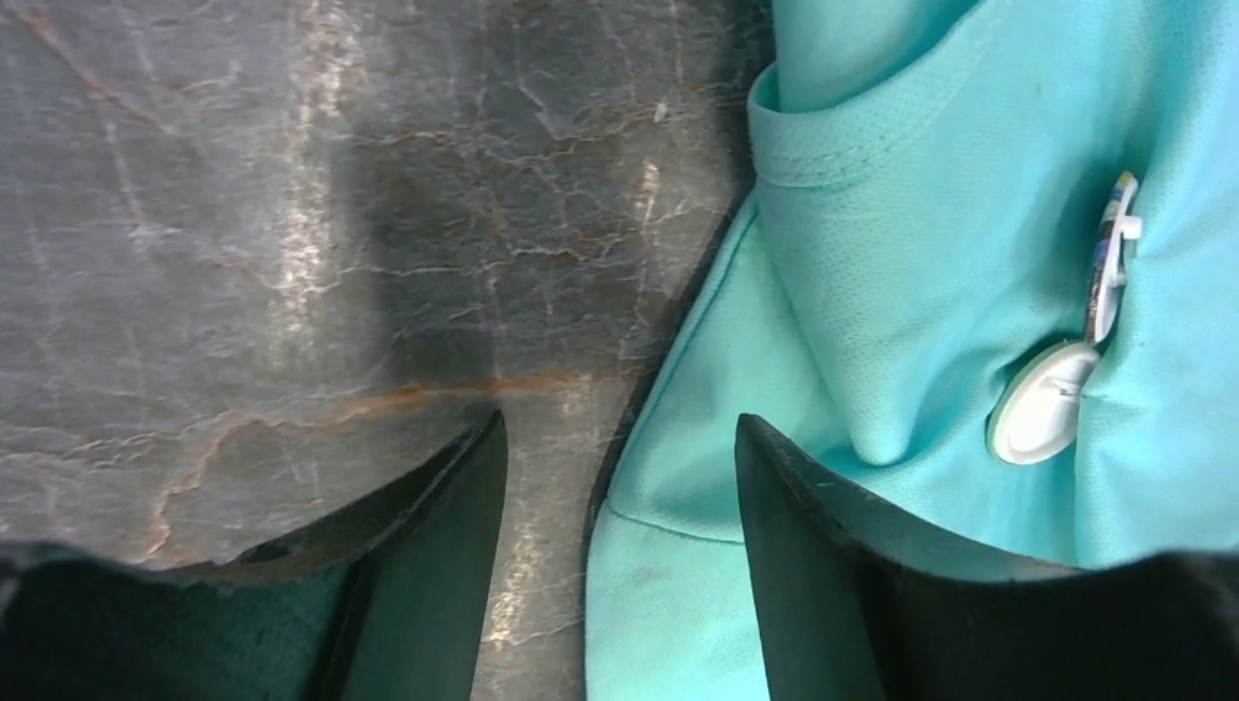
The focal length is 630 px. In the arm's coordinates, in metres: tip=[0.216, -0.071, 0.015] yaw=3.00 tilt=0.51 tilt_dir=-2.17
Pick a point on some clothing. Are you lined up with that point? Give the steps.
Clothing: pixel (896, 284)
Spot straight below the gripper: (613, 414)
Gap right in the image ≈ 0.059 m
Gap up in the image ≈ 0.036 m
Image right, in the arm's axes = (cos(yaw), sin(yaw)) = (cos(3.00), sin(3.00)) = (-0.990, 0.141)
Image up, in the arm's axes = (-sin(yaw), cos(yaw)) = (-0.141, -0.990)
Move = gap right * image right + gap up * image up = 0.059 * (-0.990, 0.141) + 0.036 * (-0.141, -0.990) = (-0.063, -0.027) m
Goal = tip + move = (0.216, -0.071) + (-0.063, -0.027) = (0.153, -0.098) m
Length of the move = sqrt((-0.063)^2 + (-0.027)^2) = 0.069 m
Lined up (within 0.02 m)? 0.069 >= 0.02, so no
